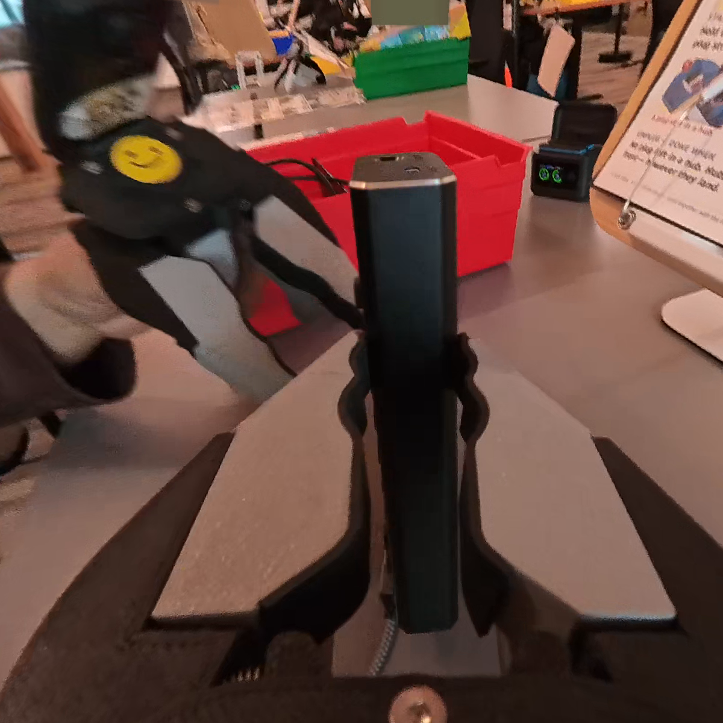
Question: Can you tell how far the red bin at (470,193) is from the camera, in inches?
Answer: Approximately 15.8 in.

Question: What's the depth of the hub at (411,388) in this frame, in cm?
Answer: Approximately 13.2 cm.

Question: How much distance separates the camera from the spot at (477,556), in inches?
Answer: Approximately 2.8 in.

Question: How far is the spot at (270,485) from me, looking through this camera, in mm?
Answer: Approximately 84 mm.

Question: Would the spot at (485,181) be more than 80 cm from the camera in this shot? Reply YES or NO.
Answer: NO.

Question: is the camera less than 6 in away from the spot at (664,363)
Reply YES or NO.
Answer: NO.

